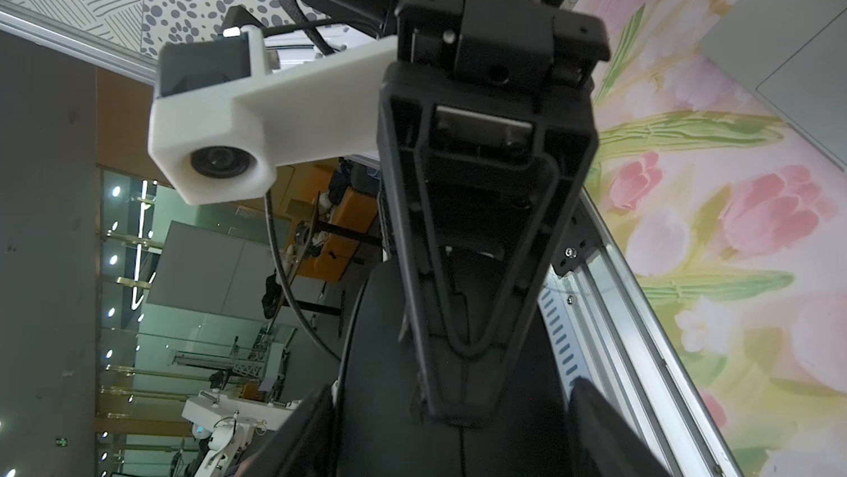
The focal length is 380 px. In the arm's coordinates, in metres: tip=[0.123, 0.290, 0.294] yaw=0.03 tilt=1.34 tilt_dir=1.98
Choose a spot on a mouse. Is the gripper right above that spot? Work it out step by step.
Mouse: pixel (440, 476)
Going straight down, the gripper lands at: (451, 402)
Error right in the picture: about 0.003 m
Error up in the picture: about -0.014 m
Picture right, in the arm's axes = (cos(yaw), sin(yaw)) = (cos(0.03), sin(0.03)) = (1.000, 0.030)
Picture up, in the arm's axes = (-sin(yaw), cos(yaw)) = (-0.030, 1.000)
Move = error right * picture right + error up * picture up = 0.003 * (1.000, 0.030) + (-0.014) * (-0.030, 1.000) = (0.003, -0.014) m
New position = tip + move = (0.123, 0.290) + (0.003, -0.014) = (0.126, 0.276) m
Length of the move = sqrt(0.003^2 + (-0.014)^2) = 0.014 m
Lined up (within 0.02 m)? 0.014 < 0.02, so yes
